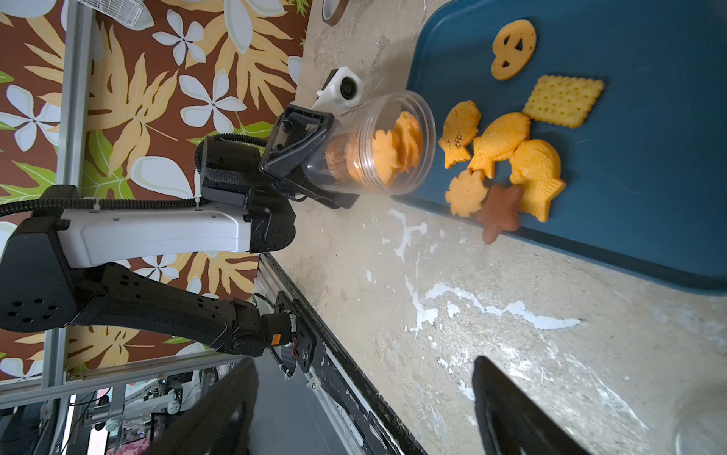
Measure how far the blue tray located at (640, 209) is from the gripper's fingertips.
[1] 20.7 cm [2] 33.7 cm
1
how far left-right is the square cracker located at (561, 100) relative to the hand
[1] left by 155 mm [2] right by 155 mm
2
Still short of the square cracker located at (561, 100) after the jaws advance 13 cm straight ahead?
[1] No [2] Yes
2
